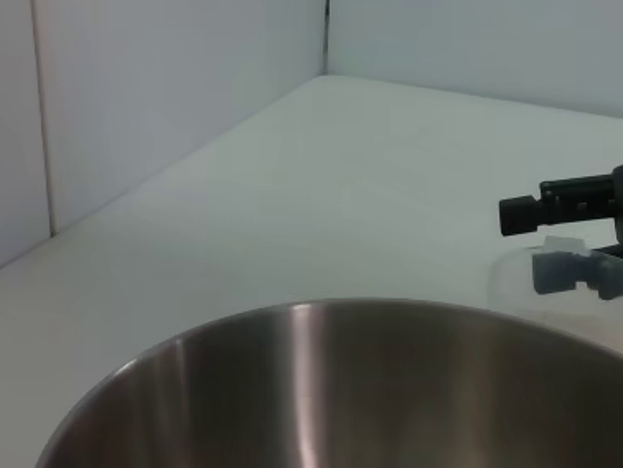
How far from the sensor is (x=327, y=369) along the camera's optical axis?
39.5cm

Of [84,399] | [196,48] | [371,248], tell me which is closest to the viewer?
[84,399]

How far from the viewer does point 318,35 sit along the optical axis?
909mm

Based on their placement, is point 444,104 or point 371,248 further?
point 444,104

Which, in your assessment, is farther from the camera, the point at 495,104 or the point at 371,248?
the point at 495,104

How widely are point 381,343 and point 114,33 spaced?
311 millimetres

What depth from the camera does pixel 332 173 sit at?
0.72m

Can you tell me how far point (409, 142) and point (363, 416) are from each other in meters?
0.41

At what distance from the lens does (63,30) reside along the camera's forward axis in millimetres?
567

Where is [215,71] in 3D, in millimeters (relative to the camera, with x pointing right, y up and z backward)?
(-72, 122, -745)

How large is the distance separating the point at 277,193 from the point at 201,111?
0.337 ft

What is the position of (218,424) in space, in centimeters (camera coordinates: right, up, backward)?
(-3.4, -7.0, -37.0)

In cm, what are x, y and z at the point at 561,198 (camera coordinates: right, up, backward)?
(12.1, 1.7, -49.9)

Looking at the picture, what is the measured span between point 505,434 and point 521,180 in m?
0.36

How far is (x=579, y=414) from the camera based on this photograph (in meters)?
0.38

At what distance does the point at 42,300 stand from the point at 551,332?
0.29m

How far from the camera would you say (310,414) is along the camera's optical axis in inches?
15.51

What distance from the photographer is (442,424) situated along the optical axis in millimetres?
398

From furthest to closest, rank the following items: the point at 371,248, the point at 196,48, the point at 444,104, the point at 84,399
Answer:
1. the point at 444,104
2. the point at 196,48
3. the point at 371,248
4. the point at 84,399

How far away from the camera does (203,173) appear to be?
71.2cm

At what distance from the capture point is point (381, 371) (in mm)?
398

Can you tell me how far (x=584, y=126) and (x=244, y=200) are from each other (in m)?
0.31

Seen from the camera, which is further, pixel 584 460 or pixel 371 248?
pixel 371 248
